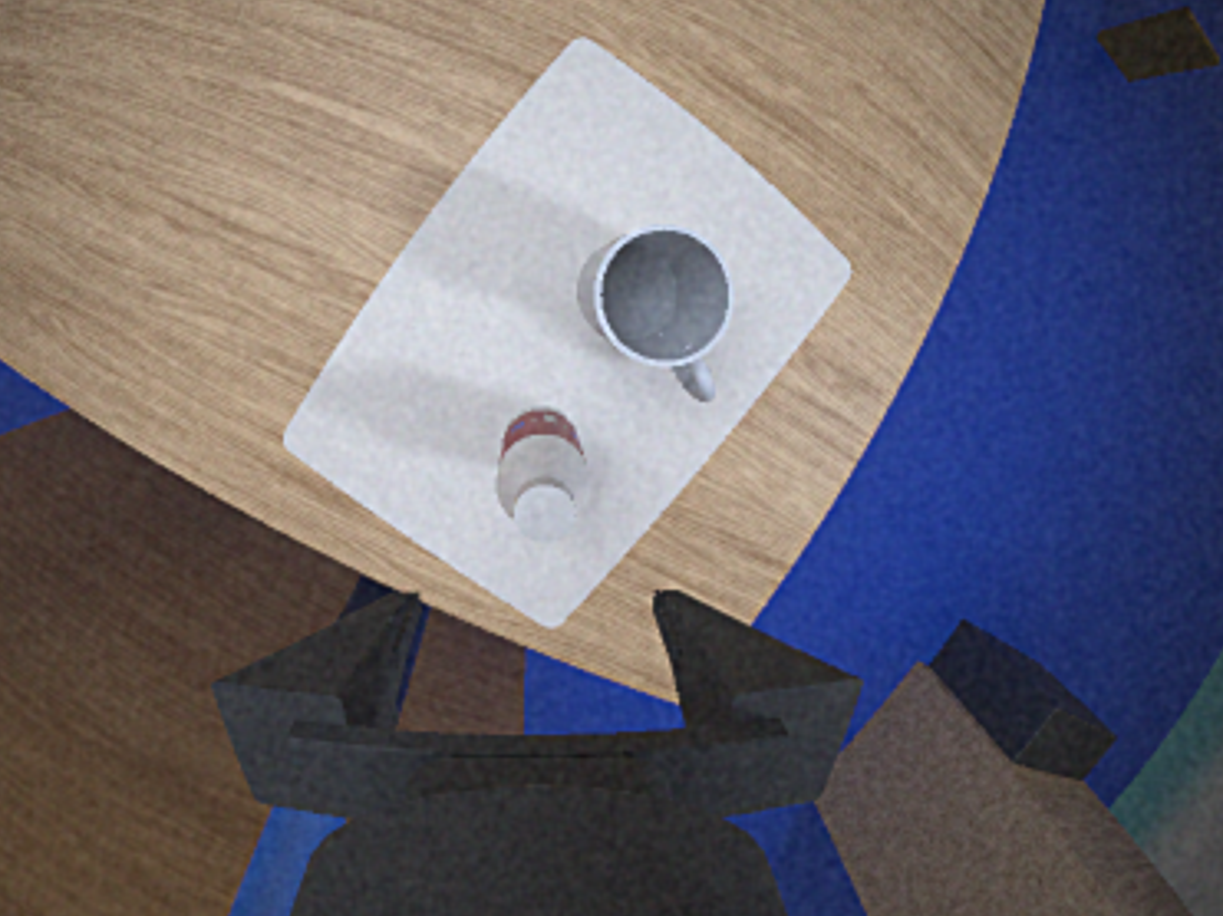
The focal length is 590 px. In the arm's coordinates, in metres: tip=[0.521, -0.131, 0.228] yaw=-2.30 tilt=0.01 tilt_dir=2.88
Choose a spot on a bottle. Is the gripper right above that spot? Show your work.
Bottle: pixel (542, 469)
Where the gripper would land: (534, 462)
Offset right in the picture ≈ 0.004 m
Offset up in the picture ≈ -0.003 m
Picture right, in the arm's axes = (cos(yaw), sin(yaw)) = (cos(-2.30), sin(-2.30)) = (-0.666, -0.746)
Picture up, in the arm's axes = (-sin(yaw), cos(yaw)) = (0.746, -0.666)
Move = offset right × picture right + offset up × picture up = 0.004 × (-0.666, -0.746) + (-0.003) × (0.746, -0.666) = (-0.005, -0.001) m
New position = tip + move = (0.521, -0.131) + (-0.005, -0.001) = (0.516, -0.132) m
Distance to move = √((-0.005)² + (-0.001)²) = 0.005 m
Lined up (within 0.02 m)? 0.005 < 0.02, so yes
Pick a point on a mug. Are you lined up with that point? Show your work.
Mug: pixel (657, 298)
Where the gripper would land: (534, 462)
Offset right in the picture ≈ 0.083 m
Offset up in the picture ≈ 0.081 m
Picture right, in the arm's axes = (cos(yaw), sin(yaw)) = (cos(-2.30), sin(-2.30)) = (-0.666, -0.746)
Picture up, in the arm's axes = (-sin(yaw), cos(yaw)) = (0.746, -0.666)
Move = offset right × picture right + offset up × picture up = 0.083 × (-0.666, -0.746) + 0.081 × (0.746, -0.666) = (0.005, -0.116) m
New position = tip + move = (0.521, -0.131) + (0.005, -0.116) = (0.526, -0.247) m
Distance to move = √(0.005² + (-0.116)²) = 0.116 m
Lined up (within 0.02 m)? 0.116 ≥ 0.02, so no
